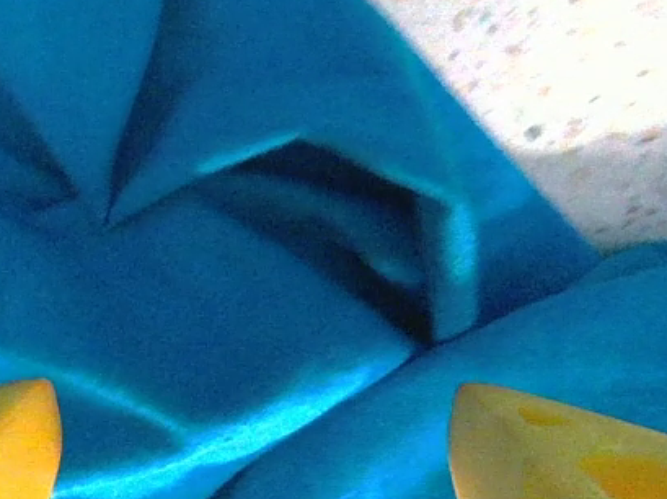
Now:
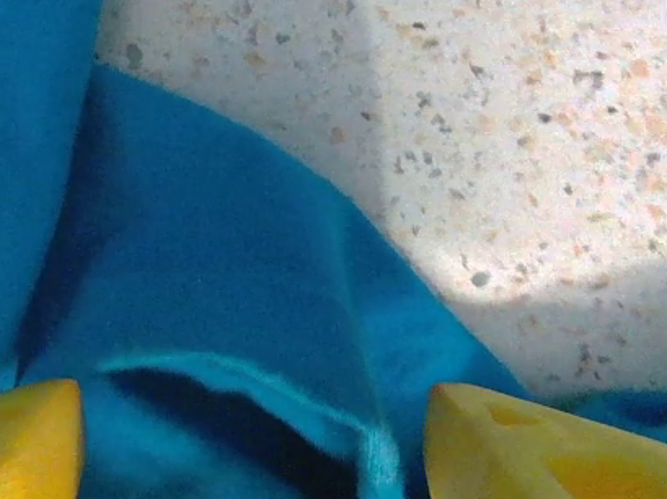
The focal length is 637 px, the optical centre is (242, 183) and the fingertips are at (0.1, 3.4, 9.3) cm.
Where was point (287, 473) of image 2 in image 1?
[362, 291]
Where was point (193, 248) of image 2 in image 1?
[278, 72]
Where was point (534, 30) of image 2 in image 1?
out of view
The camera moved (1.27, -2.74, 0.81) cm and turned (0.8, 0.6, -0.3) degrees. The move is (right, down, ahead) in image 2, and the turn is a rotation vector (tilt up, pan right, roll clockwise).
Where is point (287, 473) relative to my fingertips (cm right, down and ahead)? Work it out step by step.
Same point in image 1: (362, 291)
Lens distortion: small
With the camera's turn undone = (362, 291) rotated by (-0.8, -0.6, 0.3) degrees = (355, 301)
Shift in y = 301 - 473 = -172 px
Pixels from centre = 301 - 183 = 118 px
Depth = (focal length * move down - pixels from centre * move ahead) / shift = (637 * (-2.74) - 118 * 0.81) / (-172) = (-1745.38 - 95.58) / (-172) = -1840.96 / (-172) = 10.7 cm
Right of the camera = (x - centre x) * depth / focal length = (287 - 242) * 10.7 / 637 = 0.8 cm
Down from the camera = (y - centre y) * depth / focal length = (473 - 183) * 10.7 / 637 = 4.9 cm
Offset = (right, down, depth) - fingertips = (0.8, 4.9, 10.7) - (0.1, 3.4, 9.3) = (0.7, 1.5, 1.4) cm
If I closed now, would that point be between the fingertips? no
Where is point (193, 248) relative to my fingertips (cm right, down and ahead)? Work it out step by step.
Same point in image 1: (278, 72)
Lens distortion: small
With the camera's turn undone = (278, 72) rotated by (-0.8, -0.6, 0.3) degrees = (272, 81)
Shift in y = 81 - 248 = -167 px
Pixels from centre = 81 - 183 = -102 px
Depth = (focal length * move down - pixels from centre * move ahead) / shift = (637 * (-2.74) - (-102) * 0.81) / (-167) = (-1745.38 - (-82.62)) / (-167) = -1662.76 / (-167) = 10.0 cm
Right of the camera = (x - centre x) * depth / focal length = (193 - 242) * 10.0 / 637 = -0.8 cm
Down from the camera = (y - centre y) * depth / focal length = (248 - 183) * 10.0 / 637 = 1.0 cm
Offset = (right, down, depth) - fingertips = (-0.8, 1.0, 10.0) - (0.1, 3.4, 9.3) = (-0.9, -2.4, 0.7) cm
If I closed now, would that point be between the fingertips? no
